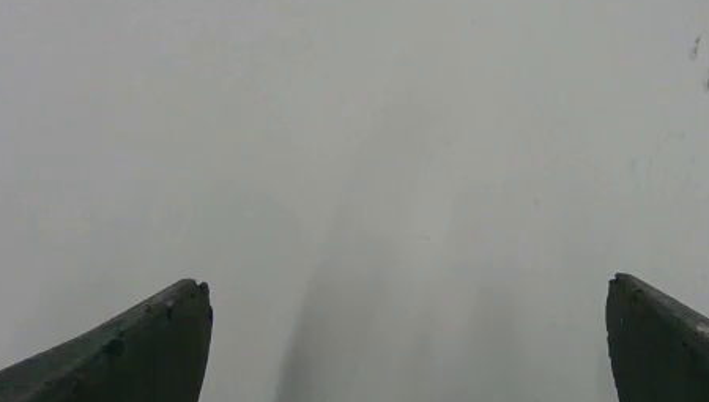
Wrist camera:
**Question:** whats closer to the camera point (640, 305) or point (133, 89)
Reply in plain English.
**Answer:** Between point (640, 305) and point (133, 89), the lens is nearest to point (640, 305).

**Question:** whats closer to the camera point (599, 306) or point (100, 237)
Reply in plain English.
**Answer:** Between point (599, 306) and point (100, 237), the lens is nearest to point (599, 306).

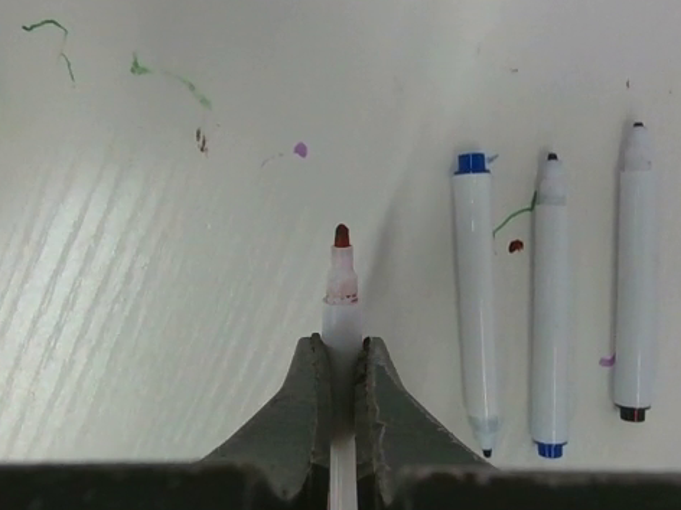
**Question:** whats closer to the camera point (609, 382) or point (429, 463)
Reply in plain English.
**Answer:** Between point (609, 382) and point (429, 463), the lens is nearest to point (429, 463).

